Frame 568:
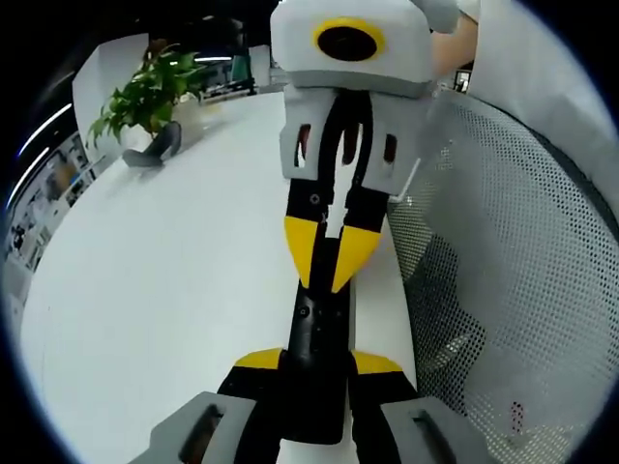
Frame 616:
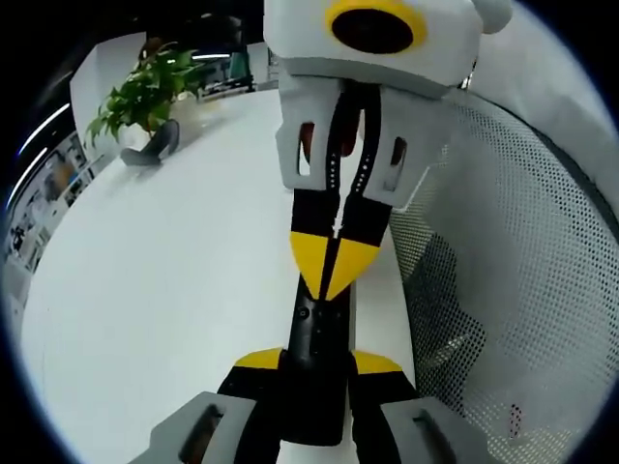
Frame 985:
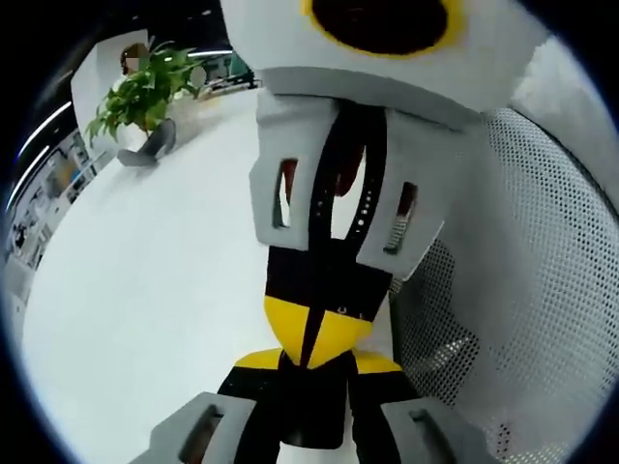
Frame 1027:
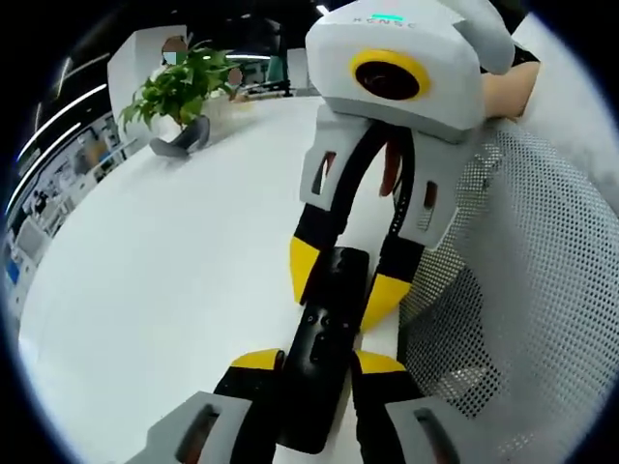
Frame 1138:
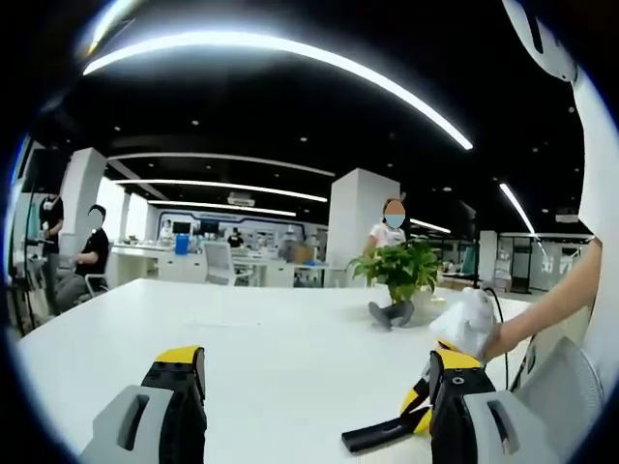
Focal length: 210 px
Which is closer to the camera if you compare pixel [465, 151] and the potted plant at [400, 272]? potted plant at [400, 272]
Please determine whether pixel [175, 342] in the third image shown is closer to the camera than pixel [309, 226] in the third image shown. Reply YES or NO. NO.
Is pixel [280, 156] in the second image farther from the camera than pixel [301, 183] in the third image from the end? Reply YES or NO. YES.
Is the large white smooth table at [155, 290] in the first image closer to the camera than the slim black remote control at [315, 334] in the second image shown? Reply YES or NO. NO.
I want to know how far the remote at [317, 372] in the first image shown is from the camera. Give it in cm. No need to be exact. 10
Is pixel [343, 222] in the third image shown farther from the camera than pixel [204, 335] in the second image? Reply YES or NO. YES.
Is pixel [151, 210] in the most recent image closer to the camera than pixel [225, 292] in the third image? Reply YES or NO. NO.
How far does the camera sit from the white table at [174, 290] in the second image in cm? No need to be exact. 15
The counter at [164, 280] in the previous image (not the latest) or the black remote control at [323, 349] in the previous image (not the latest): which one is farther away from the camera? counter
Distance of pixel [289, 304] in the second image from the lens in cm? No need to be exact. 15
